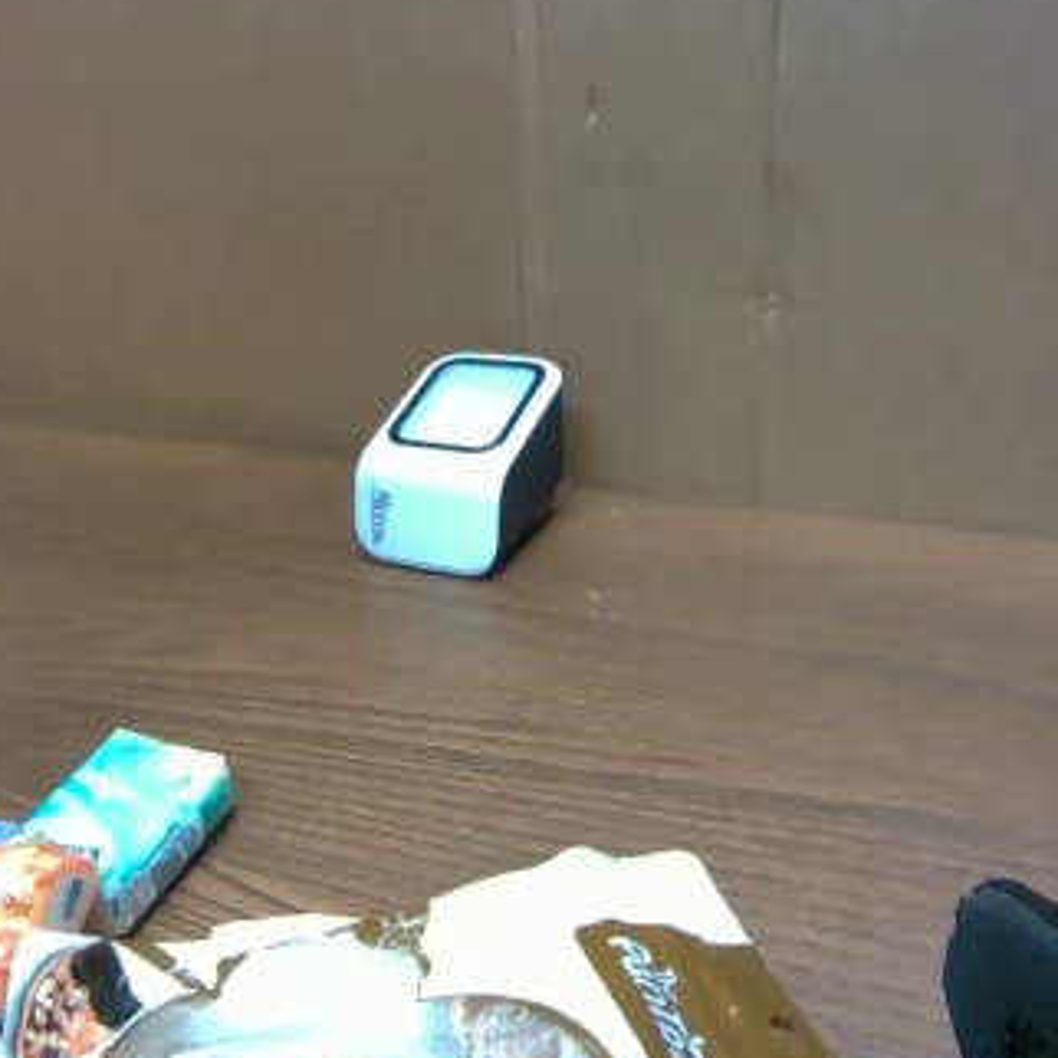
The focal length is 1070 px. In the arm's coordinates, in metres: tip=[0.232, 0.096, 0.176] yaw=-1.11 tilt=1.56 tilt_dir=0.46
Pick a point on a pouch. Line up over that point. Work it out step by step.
Pouch: pixel (639, 987)
Where the gripper would land: below the picture
Error right in the picture ≈ 0.039 m
Error up in the picture ≈ 0.136 m
Picture right, in the arm's axes = (cos(yaw), sin(yaw)) = (cos(-1.11), sin(-1.11)) = (0.445, -0.896)
Picture up, in the arm's axes = (-sin(yaw), cos(yaw)) = (0.896, 0.445)
Move = error right * picture right + error up * picture up = 0.039 * (0.445, -0.896) + 0.136 * (0.896, 0.445) = (0.139, 0.026) m
Target = tip + move = (0.232, 0.096) + (0.139, 0.026) = (0.371, 0.122) m
Distance to move = sqrt(0.139^2 + 0.026^2) = 0.141 m
Lined up before moving (within 0.02 m)? 0.141 >= 0.02, so no
